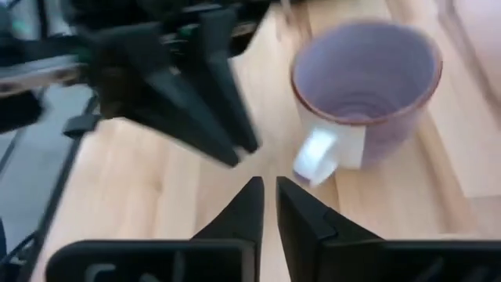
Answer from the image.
### If the photo were a map with north at the top, would the handle be south of the cup?
yes

### If you had to point to where the cup isn't, would you point left or right of centre?
left

### In a top-to-bottom list of what's in the photo, would the cup be placed after the handle?
no

